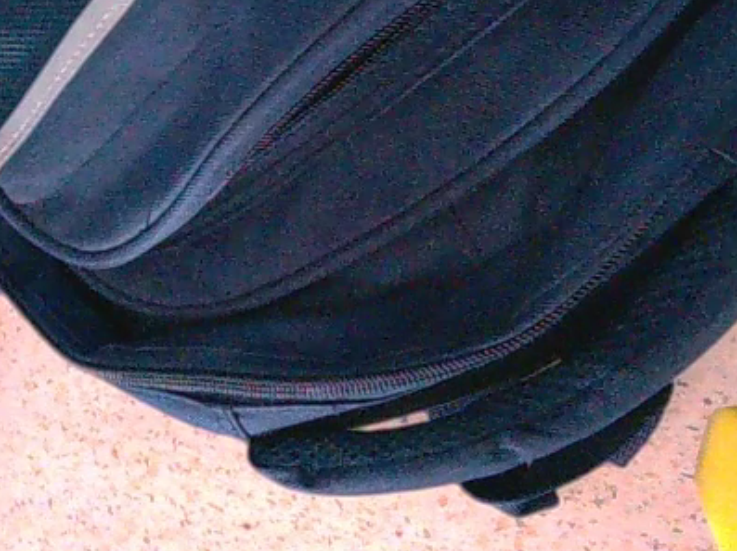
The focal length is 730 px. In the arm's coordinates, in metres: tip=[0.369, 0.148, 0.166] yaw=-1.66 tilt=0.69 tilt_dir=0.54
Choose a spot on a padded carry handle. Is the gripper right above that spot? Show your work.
Padded carry handle: pixel (470, 440)
Where the gripper would land: (489, 355)
Error right in the image: about -0.009 m
Error up in the image: about -0.023 m
Image right, in the arm's axes = (cos(yaw), sin(yaw)) = (cos(-1.66), sin(-1.66)) = (-0.089, -0.996)
Image up, in the arm's axes = (-sin(yaw), cos(yaw)) = (0.996, -0.089)
Move = error right * image right + error up * image up = -0.009 * (-0.089, -0.996) + (-0.023) * (0.996, -0.089) = (-0.022, 0.011) m
Goal = tip + move = (0.369, 0.148) + (-0.022, 0.011) = (0.347, 0.159) m
Length of the move = sqrt((-0.022)^2 + 0.011^2) = 0.025 m
Lined up (within 0.02 m)? 0.025 >= 0.02, so no
